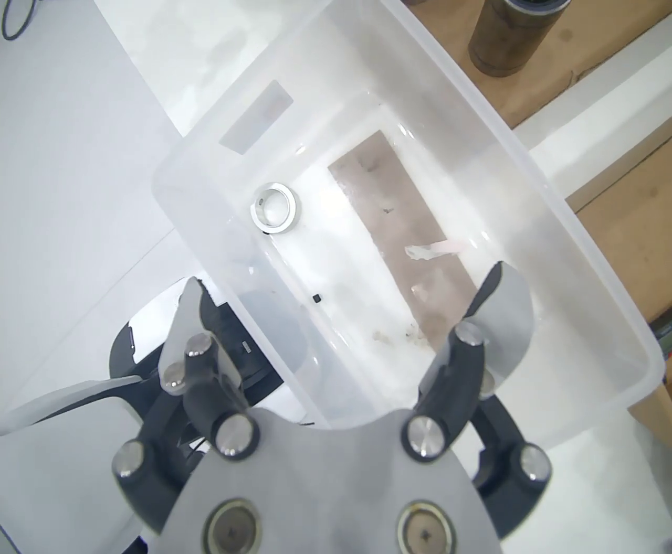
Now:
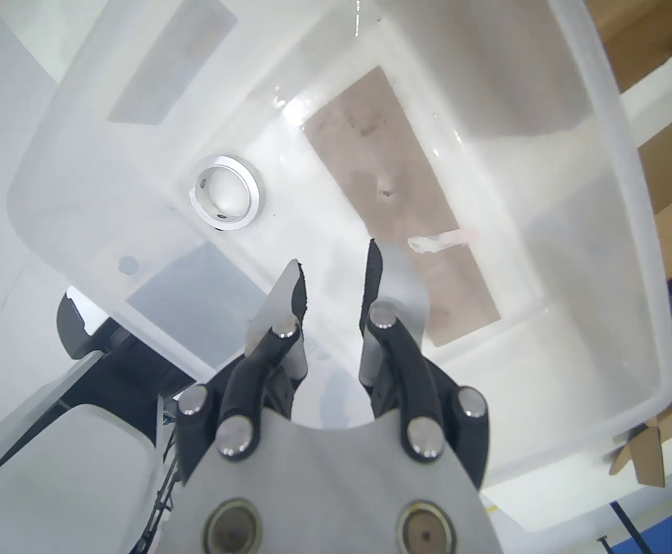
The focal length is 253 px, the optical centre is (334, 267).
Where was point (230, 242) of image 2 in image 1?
[269, 242]
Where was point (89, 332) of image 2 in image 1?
[136, 360]
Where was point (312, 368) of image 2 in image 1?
[321, 370]
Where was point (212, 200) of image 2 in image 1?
[264, 213]
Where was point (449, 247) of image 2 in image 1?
[440, 256]
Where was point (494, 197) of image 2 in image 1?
[473, 215]
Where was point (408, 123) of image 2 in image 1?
[400, 163]
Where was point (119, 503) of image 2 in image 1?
[117, 501]
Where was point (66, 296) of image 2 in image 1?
[128, 324]
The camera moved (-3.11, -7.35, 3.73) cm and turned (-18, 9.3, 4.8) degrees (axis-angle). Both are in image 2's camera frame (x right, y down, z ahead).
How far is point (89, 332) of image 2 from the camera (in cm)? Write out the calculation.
Same point in image 1: (136, 360)
Lens distortion: too large to triangulate
Depth by eye ≈ 68.9 cm
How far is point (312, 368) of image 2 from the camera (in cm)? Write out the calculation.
Same point in image 1: (321, 370)
Lens distortion: small
Corrected for the turn = (321, 370) rotated by (18, -9.3, -4.8) degrees = (286, 289)
Shift in y = 289 - 368 = -79 px
Pixels from centre = 289 - 267 = 22 px
Depth = (focal length * move down - pixels from centre * move ahead) / shift = (253 * (-7.35) - 22 * 3.73) / (-79) = (-1859.55 - 82.06) / (-79) = -1941.61 / (-79) = 24.6 cm
